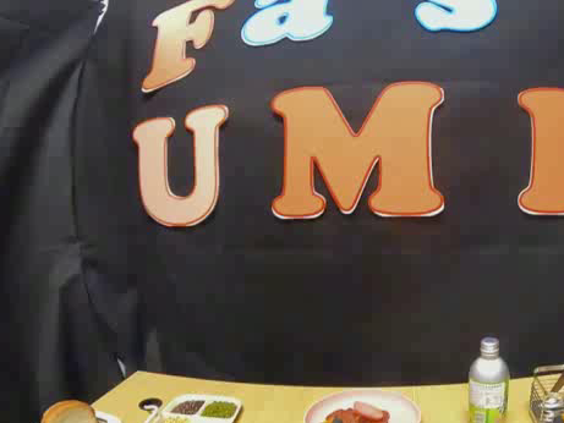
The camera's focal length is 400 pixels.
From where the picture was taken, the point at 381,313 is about 32.0 inches away.
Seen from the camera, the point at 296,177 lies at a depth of 34.4 inches.
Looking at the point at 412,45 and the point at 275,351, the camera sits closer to the point at 412,45.
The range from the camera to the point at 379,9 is 31.3 inches.
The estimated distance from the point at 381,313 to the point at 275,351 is 11.4 inches.
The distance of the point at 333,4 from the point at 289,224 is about 23.5 inches.
